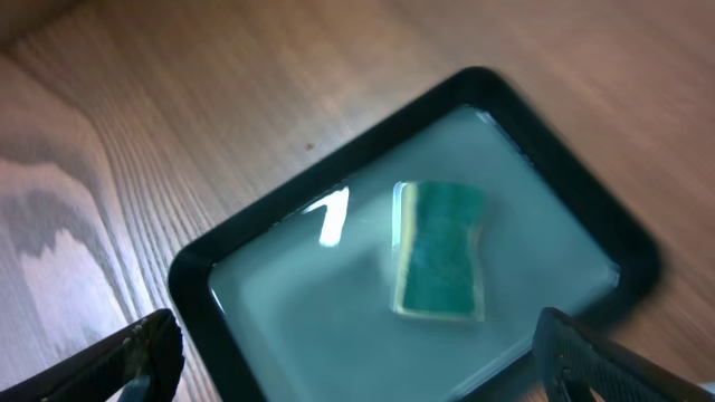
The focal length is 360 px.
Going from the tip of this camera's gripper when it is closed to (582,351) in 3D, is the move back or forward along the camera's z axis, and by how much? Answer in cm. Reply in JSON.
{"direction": "back", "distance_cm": 2.0}

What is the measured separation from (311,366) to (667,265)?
25.6 centimetres

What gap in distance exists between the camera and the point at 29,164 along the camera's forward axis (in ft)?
1.02

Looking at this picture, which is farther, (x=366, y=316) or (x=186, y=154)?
(x=186, y=154)

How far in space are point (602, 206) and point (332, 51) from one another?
0.24 metres

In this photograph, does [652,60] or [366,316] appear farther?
[652,60]

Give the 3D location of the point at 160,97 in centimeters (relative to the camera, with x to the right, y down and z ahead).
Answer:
(-17.5, -9.2, 31.8)

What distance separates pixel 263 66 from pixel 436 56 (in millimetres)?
150

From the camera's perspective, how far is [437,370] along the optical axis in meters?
0.24

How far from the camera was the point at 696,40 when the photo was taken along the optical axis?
29.3cm

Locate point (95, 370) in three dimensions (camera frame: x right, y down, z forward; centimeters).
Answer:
(-4.9, 3.1, 6.7)

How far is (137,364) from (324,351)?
0.18m

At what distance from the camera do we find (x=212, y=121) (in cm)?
30.5

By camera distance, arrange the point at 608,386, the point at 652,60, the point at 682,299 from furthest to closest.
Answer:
the point at 652,60 → the point at 682,299 → the point at 608,386

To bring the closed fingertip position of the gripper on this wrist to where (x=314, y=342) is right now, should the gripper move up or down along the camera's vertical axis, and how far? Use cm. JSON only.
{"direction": "down", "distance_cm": 6.3}

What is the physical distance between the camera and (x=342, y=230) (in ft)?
0.89

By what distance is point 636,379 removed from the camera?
0.201 feet

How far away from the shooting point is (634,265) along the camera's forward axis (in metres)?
0.23

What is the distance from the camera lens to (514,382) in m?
0.23

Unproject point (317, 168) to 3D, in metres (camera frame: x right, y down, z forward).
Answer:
(-0.027, -0.023, 0.245)

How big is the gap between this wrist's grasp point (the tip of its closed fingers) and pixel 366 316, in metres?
0.16

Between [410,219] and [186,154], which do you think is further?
[186,154]

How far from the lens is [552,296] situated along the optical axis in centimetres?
24.5

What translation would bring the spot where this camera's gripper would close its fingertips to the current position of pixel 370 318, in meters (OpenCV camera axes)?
(0.009, 0.047, 0.156)

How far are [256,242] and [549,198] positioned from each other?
0.715ft

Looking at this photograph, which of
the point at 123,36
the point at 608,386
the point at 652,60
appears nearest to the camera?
the point at 608,386

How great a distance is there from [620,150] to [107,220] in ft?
1.33
